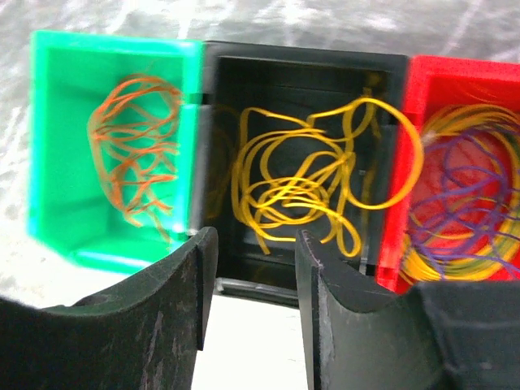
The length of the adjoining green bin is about 17 cm.
